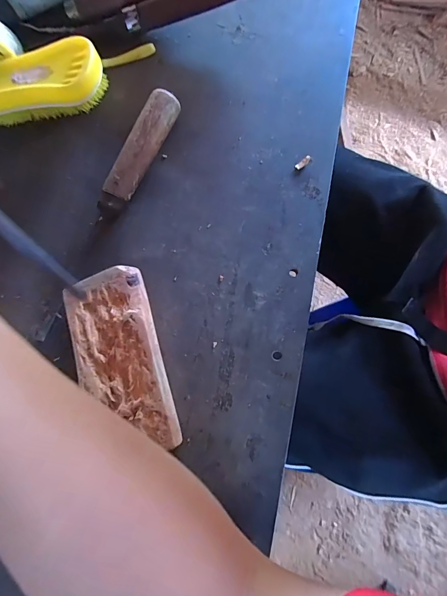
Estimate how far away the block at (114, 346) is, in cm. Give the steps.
Endpoints: (120, 265), (166, 450)
True size ≈ 14.4 cm
Size in pixels = √((166 − 120)² + (450 − 265)²) = 191 px
Focal length ≈ 340 px
Distance from the camera = focal length × true size / size in pixels = 340 × 14.4 / 191 = 25.6 cm
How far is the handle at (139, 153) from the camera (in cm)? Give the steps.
Endpoints: (171, 93), (105, 215)
True size ≈ 12.5 cm
Size in pixels = √((171 − 105)² + (215 − 93)²) = 139 px
Distance from the camera = focal length × true size / size in pixels = 340 × 12.5 / 139 = 30.6 cm
